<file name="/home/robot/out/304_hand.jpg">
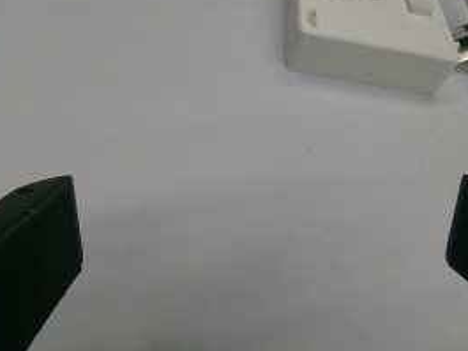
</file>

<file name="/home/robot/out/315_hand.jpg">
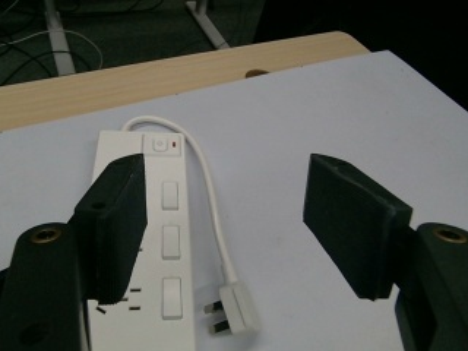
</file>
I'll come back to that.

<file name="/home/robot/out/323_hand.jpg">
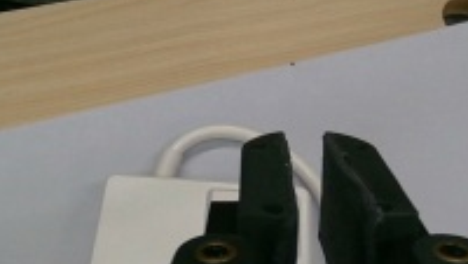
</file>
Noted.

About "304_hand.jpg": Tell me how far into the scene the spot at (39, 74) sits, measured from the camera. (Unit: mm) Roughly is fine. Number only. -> 179
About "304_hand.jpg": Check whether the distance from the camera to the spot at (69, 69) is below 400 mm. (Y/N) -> Y.
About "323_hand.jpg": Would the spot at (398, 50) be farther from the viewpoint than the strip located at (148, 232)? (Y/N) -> Y.
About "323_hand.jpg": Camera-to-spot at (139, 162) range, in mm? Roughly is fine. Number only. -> 244
